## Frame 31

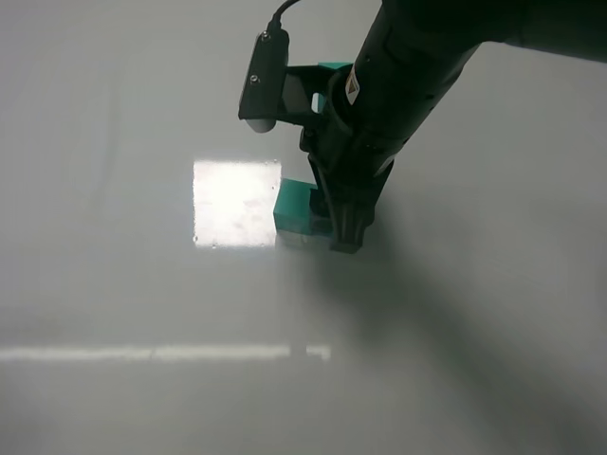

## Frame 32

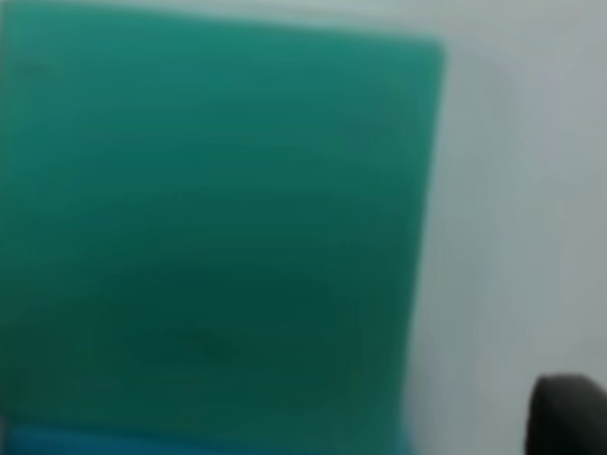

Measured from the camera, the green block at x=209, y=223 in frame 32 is 105 mm away.
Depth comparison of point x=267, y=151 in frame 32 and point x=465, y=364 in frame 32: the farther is point x=465, y=364 in frame 32.
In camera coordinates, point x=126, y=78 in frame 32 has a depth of 103 mm.
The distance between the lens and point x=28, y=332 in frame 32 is 106 mm.
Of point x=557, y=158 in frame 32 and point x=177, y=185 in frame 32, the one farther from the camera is point x=557, y=158 in frame 32.
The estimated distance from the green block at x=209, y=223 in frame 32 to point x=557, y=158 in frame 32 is 51 mm.
